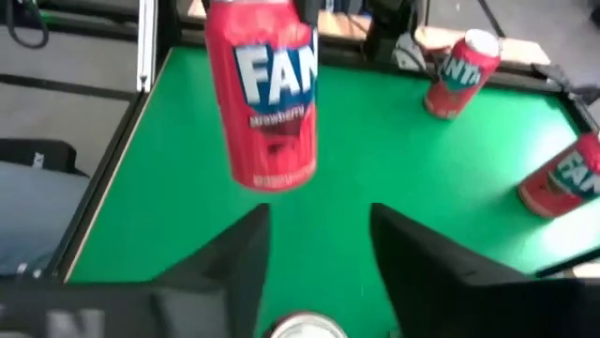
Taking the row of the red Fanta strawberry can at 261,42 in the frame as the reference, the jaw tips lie below it.
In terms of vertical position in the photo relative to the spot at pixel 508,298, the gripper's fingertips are further up.
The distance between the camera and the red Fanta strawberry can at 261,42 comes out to 15.0 cm.
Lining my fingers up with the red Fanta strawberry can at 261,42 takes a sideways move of 2.9 cm to the left.
